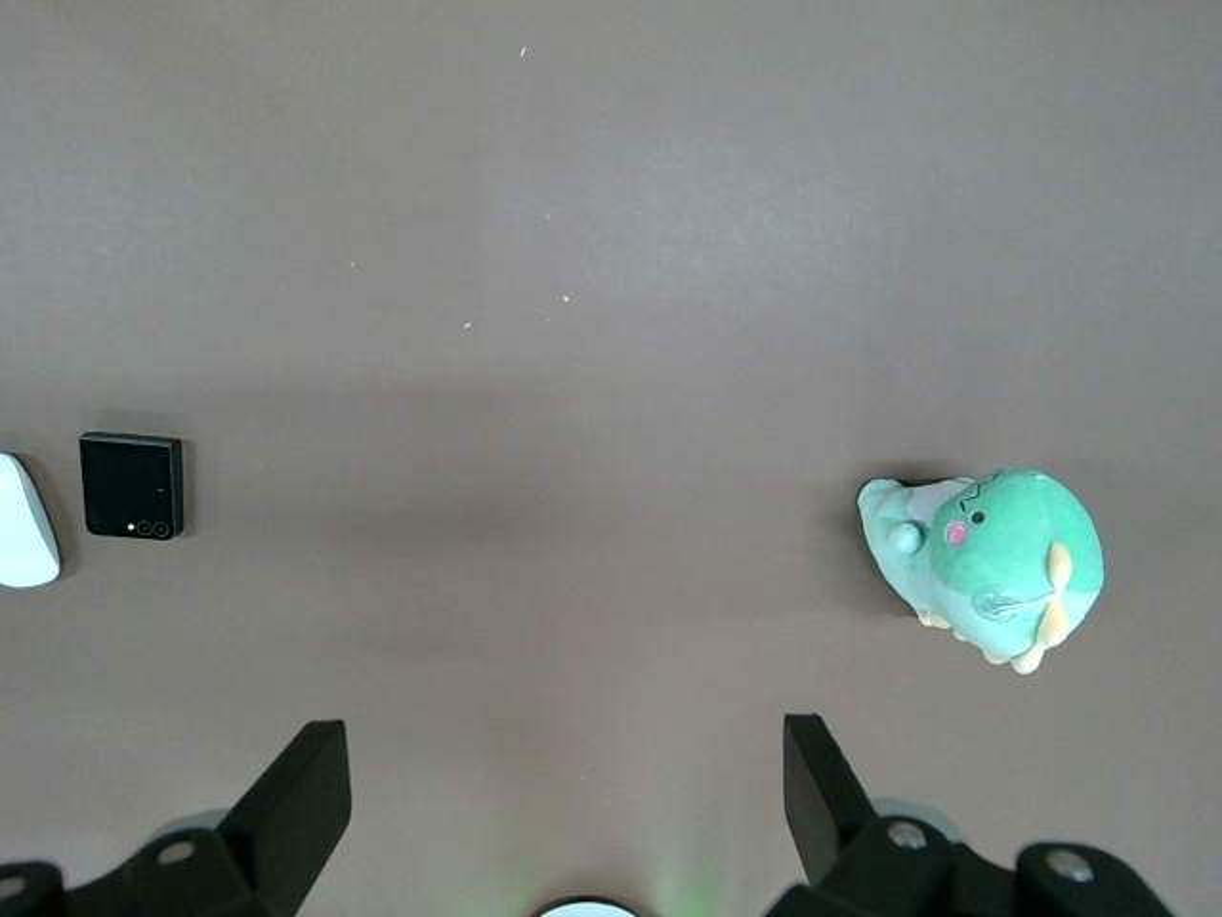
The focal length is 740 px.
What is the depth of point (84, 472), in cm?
58.6
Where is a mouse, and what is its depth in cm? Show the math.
Location: (21, 520)
Edges: (31, 478), (31, 587)
Span in pixels = 587 - 478 = 109 px
Actual span ≈ 9.2 cm
Distance = focal length × actual span / span in pixels = 740 × 9.2 / 109 = 62.5 cm
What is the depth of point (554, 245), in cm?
57.0
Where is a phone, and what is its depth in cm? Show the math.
Location: (132, 484)
Edges: (131, 434), (131, 537)
Span in pixels = 537 - 434 = 103 px
Actual span ≈ 8.6 cm
Distance = focal length × actual span / span in pixels = 740 × 8.6 / 103 = 61.8 cm
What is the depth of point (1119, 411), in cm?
61.2
